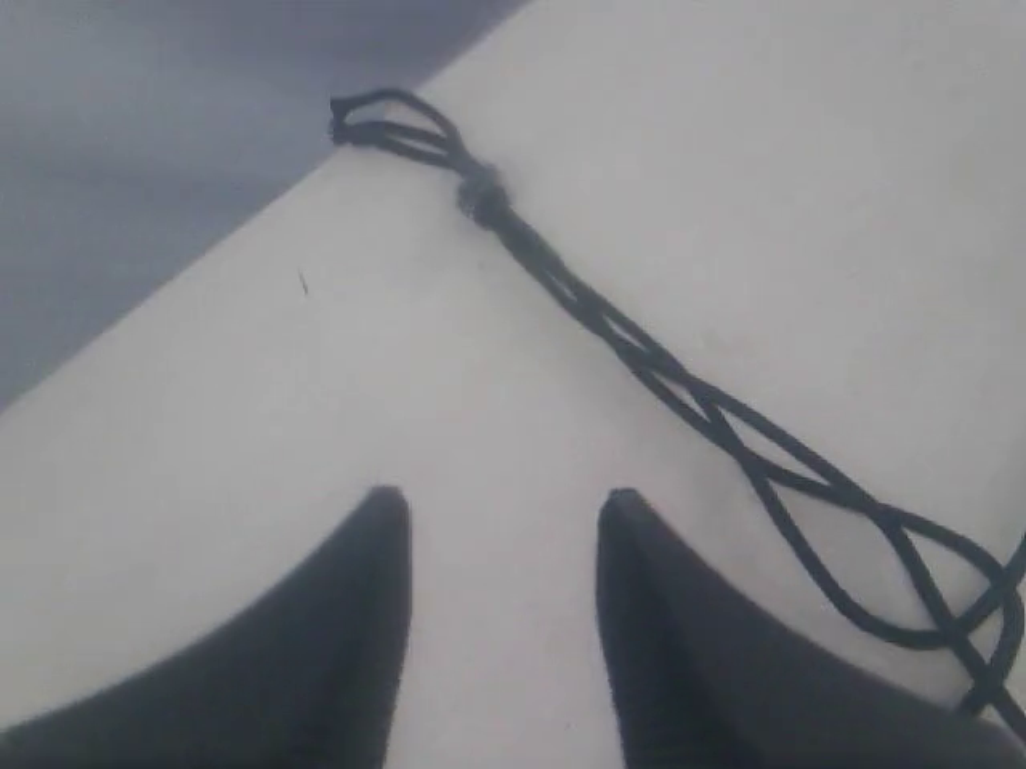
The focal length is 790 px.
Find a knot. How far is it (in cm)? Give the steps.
Location: (483, 196)
Edge pixels: (464, 212), (499, 177)
Apparent size = √((499 - 464)² + (212 - 177)²) = 49 px
Physical size ≈ 3.0 cm
Depth = focal length · physical size / apparent size = 790 · 3.0 / 49 = 48.4 cm
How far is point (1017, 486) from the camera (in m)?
0.32
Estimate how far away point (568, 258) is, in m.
0.45
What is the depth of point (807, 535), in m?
0.33
